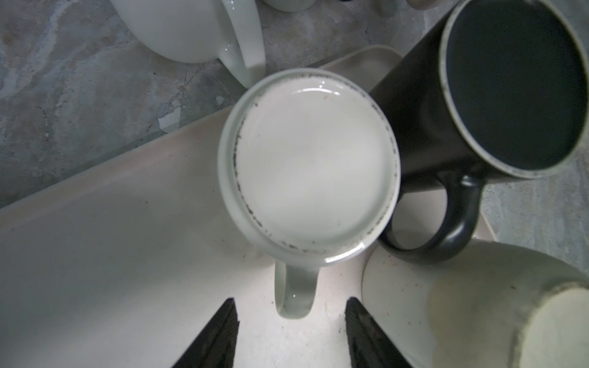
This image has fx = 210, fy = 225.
how wide would u say the white mug at pixel (307, 157) is
Report lengths in mm. Just the number.
Answer:
76
From the camera, how far is the black mug at pixel (481, 100)? Report lengths in mm. Just the number.
Answer:
82
How far is the tray from me, looking through this camera? Report lengths in mm. Just the number.
Answer:
142
